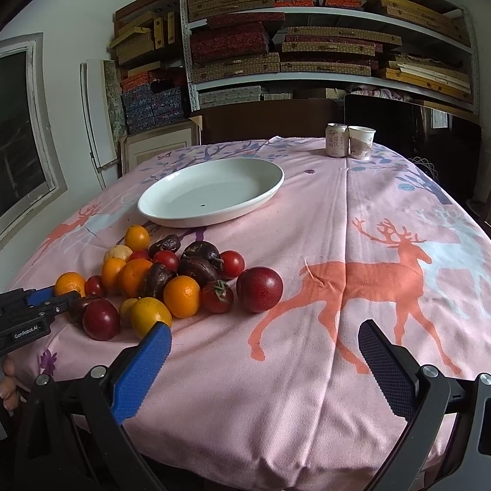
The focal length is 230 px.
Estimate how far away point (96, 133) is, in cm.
109.9
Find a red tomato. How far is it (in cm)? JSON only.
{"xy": [234, 264], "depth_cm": 22.7}
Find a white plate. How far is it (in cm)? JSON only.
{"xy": [215, 191], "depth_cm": 40.7}
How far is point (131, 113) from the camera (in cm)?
128.0
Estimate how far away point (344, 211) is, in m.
0.325
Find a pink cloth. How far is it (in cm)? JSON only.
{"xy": [286, 406], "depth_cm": 12.4}
